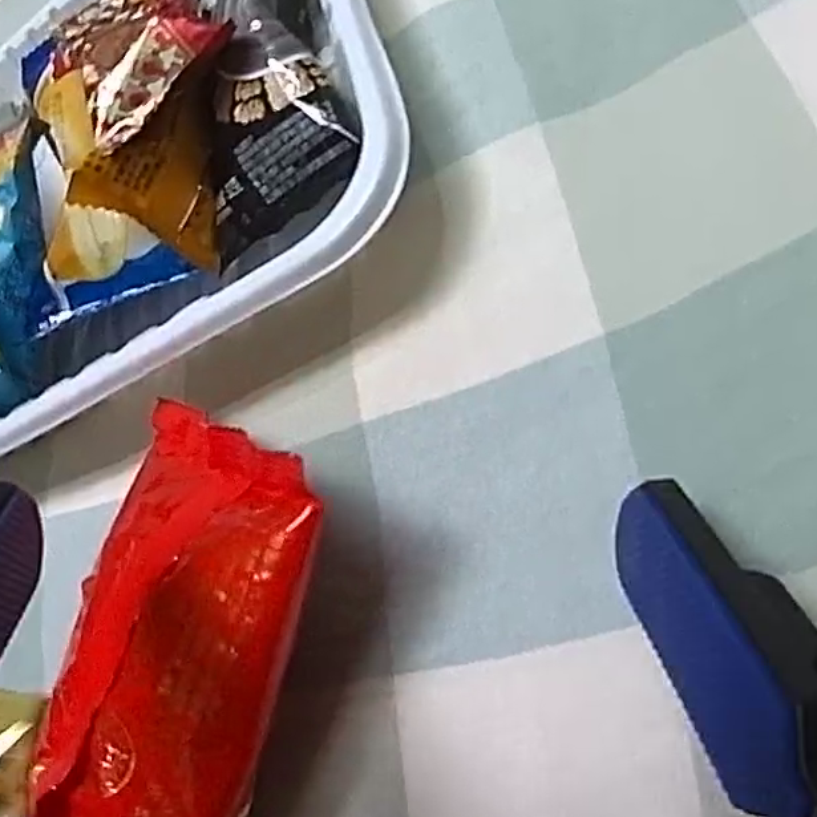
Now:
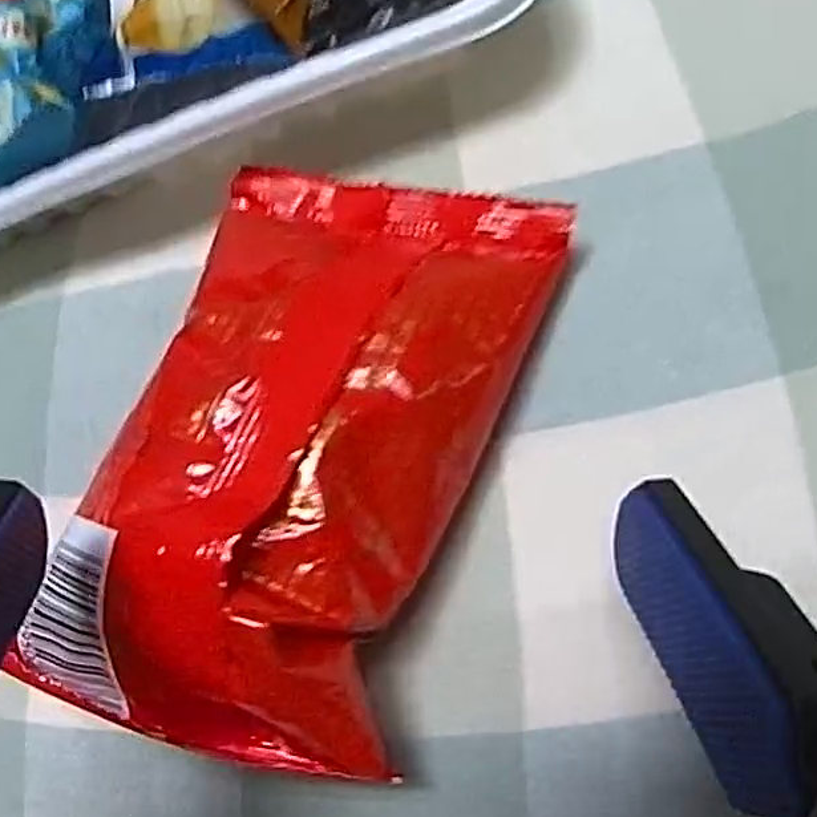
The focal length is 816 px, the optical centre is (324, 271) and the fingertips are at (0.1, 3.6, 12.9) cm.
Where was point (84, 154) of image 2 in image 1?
[25, 406]
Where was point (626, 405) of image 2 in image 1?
[511, 647]
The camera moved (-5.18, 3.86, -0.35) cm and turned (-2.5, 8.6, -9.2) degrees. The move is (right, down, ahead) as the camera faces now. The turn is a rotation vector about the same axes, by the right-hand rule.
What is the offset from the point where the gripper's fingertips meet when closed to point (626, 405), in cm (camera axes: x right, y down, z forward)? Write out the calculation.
Same point in image 1: (511, 647)
Lens distortion: large, but it has little effect on this depth
Without the rotation = (511, 647) rotated by (2.5, -8.6, 9.2) degrees = (327, 613)
Shift in x = 327 - 626 = -299 px
Pixels from centre = 327 - 324 = 3 px
Depth = (focal length × move right - pixels from centre × move ahead) / shift = (816 × (-5.18) - 3 × (-0.35)) / (-299) = (-4226.88 - (-1.05)) / (-299) = -4225.83 / (-299) = 14.1 cm
Right of the camera ≈ 5.5 cm
Down from the camera ≈ 2.5 cm
From the fingertips = (right, down, depth) - fingertips = (5.5, 2.5, 14.1) - (0.1, 3.6, 12.9) = (5.4, -1.1, 1.2) cm
If I closed now, would that point be between the fingertips? no
